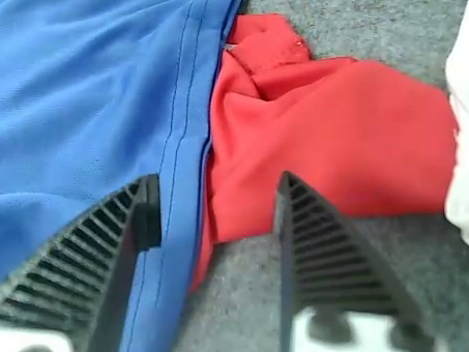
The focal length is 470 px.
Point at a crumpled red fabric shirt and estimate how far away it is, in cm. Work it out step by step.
Pixel: (331, 128)
Edges: (211, 149), (452, 173)
Size in the image = sqrt((452 - 211)**2 + (173 - 149)**2) = 242 px
Physical size ~ 8.8 cm
Depth = focal length * physical size / size in the image = 470 * 8.8 / 242 = 17.1 cm
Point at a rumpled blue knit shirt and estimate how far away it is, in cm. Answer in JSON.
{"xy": [32, 97], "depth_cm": 22.2}
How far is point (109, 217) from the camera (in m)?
0.110
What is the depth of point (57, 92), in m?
0.221
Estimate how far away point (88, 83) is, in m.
0.221
